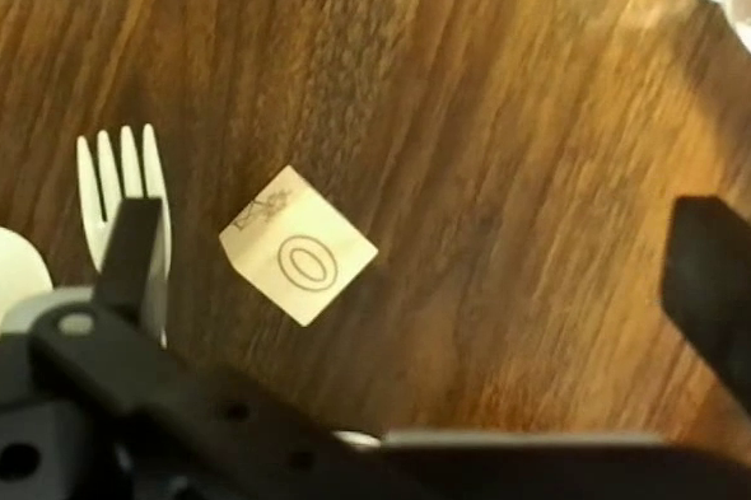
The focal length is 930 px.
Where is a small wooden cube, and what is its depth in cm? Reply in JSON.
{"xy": [303, 247], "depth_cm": 25.7}
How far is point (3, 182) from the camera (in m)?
0.265
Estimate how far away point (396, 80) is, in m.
0.280
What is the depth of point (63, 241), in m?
0.272
